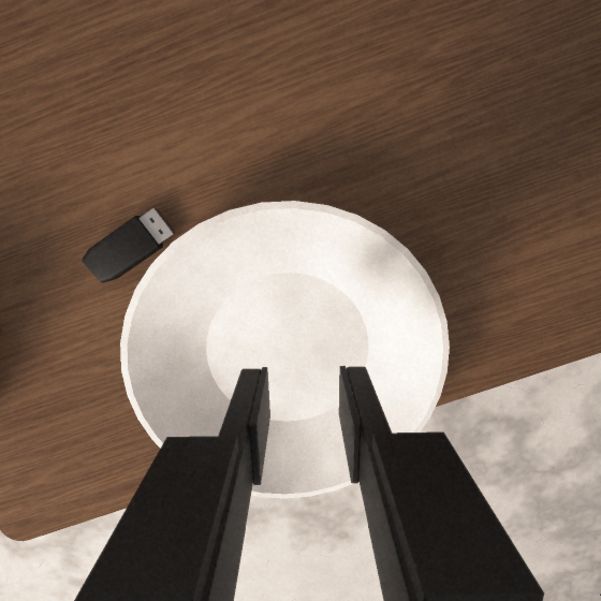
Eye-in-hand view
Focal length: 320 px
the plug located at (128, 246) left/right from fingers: left 8.1 cm
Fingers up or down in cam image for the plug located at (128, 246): up
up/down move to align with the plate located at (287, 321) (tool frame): up 1.3 cm
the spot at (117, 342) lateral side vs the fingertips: left
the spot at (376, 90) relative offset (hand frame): right 3.2 cm, up 12.0 cm and forward 5.2 cm
